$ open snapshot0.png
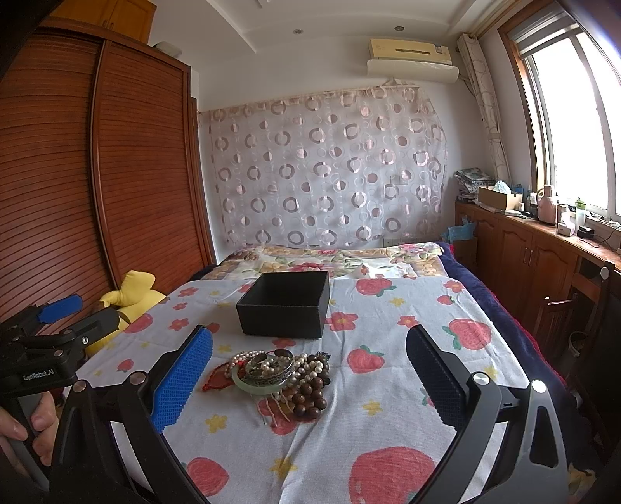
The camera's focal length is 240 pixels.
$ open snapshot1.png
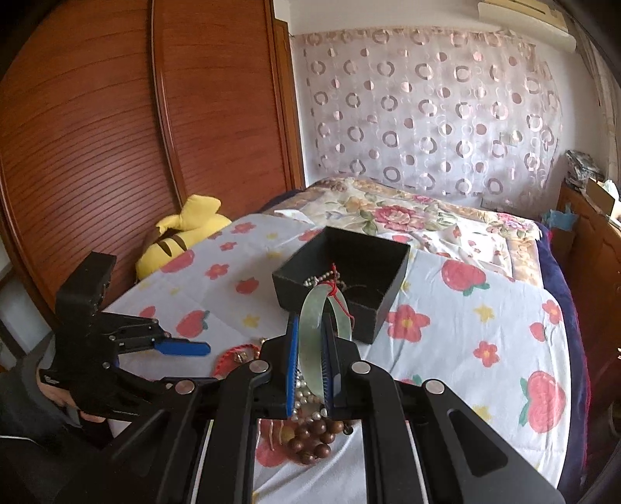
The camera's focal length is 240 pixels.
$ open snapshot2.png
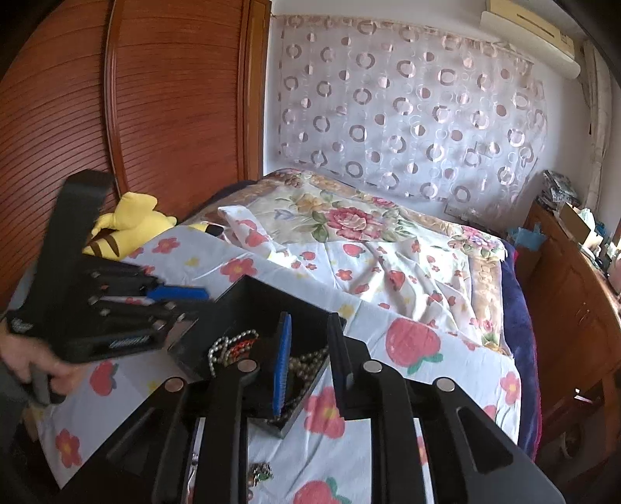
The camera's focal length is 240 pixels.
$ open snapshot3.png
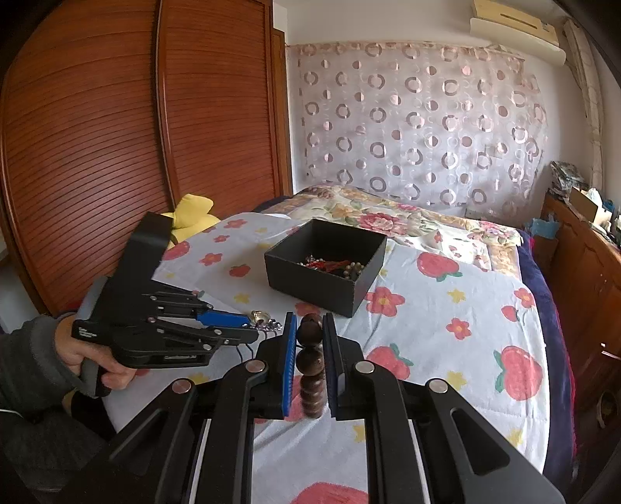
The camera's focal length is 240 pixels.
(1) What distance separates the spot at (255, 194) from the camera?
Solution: about 1.30m
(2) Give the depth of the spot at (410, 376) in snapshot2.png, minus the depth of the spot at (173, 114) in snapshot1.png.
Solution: -0.45m
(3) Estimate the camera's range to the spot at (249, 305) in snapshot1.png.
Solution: about 0.31m
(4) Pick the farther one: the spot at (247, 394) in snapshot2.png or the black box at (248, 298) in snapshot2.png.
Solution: the black box at (248, 298) in snapshot2.png
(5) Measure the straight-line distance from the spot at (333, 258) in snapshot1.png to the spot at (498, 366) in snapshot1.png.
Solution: about 0.27m
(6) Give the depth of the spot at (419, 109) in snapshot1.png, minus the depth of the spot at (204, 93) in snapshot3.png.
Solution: 0.68m
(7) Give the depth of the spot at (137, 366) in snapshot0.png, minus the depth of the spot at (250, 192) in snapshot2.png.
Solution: -0.83m
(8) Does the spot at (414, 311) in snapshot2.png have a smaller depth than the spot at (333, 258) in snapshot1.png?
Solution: no
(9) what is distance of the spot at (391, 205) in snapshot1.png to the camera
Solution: about 1.17m
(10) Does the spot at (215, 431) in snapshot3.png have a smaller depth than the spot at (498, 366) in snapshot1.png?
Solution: yes
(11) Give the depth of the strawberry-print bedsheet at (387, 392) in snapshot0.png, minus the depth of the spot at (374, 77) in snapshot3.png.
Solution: -1.30m
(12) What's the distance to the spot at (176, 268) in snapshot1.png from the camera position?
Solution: about 0.41m
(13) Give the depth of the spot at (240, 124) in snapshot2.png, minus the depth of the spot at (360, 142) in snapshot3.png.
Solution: -0.85m
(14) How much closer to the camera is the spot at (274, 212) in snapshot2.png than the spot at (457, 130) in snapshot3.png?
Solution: 0.42m
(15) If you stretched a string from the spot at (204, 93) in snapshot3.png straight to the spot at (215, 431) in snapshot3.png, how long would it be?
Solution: about 1.18m
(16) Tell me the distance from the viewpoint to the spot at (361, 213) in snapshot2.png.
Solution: about 1.10m
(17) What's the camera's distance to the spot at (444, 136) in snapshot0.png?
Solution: about 1.75m
